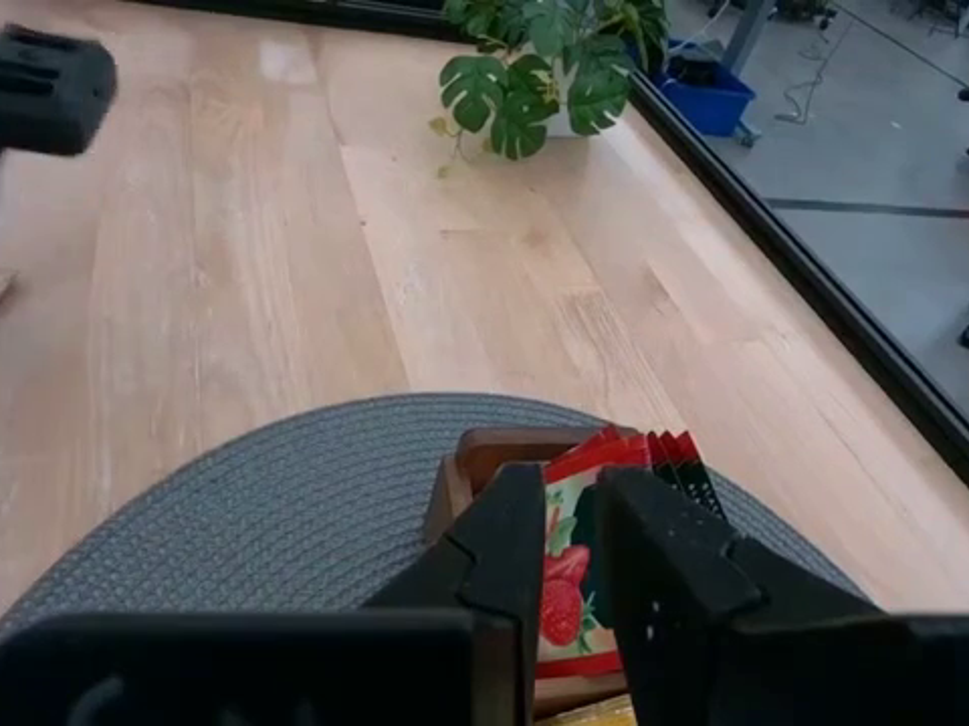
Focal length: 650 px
| fingertip plane to the small leafy plant | 421 millimeters |
| vertical TCP jog to the small leafy plant in wrist frame | up: 96 millimeters |
